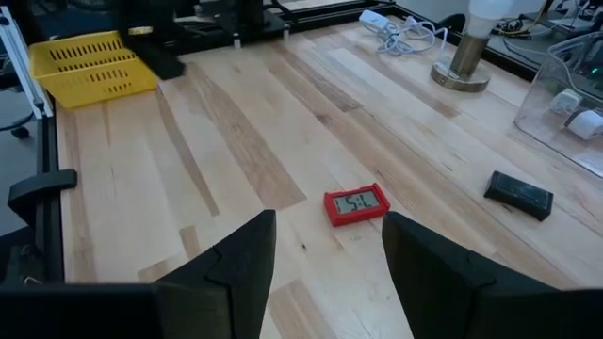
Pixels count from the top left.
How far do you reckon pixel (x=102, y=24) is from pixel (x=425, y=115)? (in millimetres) ~617 millimetres
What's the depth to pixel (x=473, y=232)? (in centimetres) ~31.0 centimetres
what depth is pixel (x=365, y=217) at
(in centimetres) ~31.1 centimetres
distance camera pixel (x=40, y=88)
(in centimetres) ~41.4 centimetres
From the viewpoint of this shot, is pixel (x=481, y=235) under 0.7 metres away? yes
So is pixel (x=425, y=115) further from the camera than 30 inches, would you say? no
